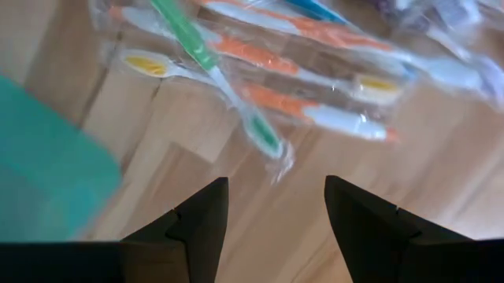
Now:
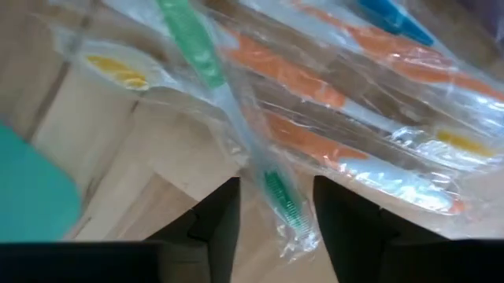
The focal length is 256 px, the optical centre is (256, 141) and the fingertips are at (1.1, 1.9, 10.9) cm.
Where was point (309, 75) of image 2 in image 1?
[272, 54]
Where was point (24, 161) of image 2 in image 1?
[77, 143]
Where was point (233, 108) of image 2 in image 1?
[224, 82]
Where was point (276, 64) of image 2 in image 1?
[247, 49]
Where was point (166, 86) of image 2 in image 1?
[178, 75]
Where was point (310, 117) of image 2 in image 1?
[277, 84]
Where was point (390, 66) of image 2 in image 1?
[320, 40]
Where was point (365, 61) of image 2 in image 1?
[306, 40]
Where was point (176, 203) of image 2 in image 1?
[190, 164]
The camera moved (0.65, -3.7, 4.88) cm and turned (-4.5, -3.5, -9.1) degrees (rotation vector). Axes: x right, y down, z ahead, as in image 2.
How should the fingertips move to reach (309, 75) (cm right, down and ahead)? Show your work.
In image 1: (272, 54)
Lens distortion: small
With the camera's turn undone = (272, 54) rotated by (4.5, 3.5, 9.1) degrees = (304, 35)
Shift in y = 35 − 75 = -40 px
Pixels from centre = 35 − 141 = -106 px
Depth = (focal length × move down − pixels from centre × move ahead) ÷ shift = (256 × (-3.7) − (-106) × 4.88) ÷ (-40) = (-947.2 − (-517.28)) ÷ (-40) = -429.92 ÷ (-40) = 10.7 cm
Right of the camera = (x − centre x) × depth ÷ focal length = (309 − 256) × 10.7 ÷ 256 = 2.2 cm
Down from the camera = (y − centre y) × depth ÷ focal length = (75 − 141) × 10.7 ÷ 256 = -2.8 cm
Offset = (right, down, depth) − fingertips = (2.2, -2.8, 10.7) − (1.1, 1.9, 10.9) = (1.1, -4.7, -0.2) cm
Between the fingers? no
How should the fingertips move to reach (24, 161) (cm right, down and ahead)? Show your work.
In image 1: (77, 143)
Lens distortion: small
With the camera's turn undone = (77, 143) rotated by (4.5, 3.5, 9.1) degrees = (102, 97)
Shift in x = 102 − 24 = 78 px
Pixels from centre = 102 − 256 = -154 px
Depth = (focal length × move right − pixels from centre × move ahead) ÷ shift = (256 × 0.65 − (-154) × 4.88) ÷ 78 = (166.4 − (-751.52)) ÷ 78 = 917.92 ÷ 78 = 11.8 cm
Right of the camera ≈ -10.9 cm
Down from the camera ≈ 0.9 cm
Offset = (right, down, depth) − fingertips = (-10.9, 0.9, 11.8) − (1.1, 1.9, 10.9) = (-12.0, -1.0, 0.9) cm
Between the fingers? no
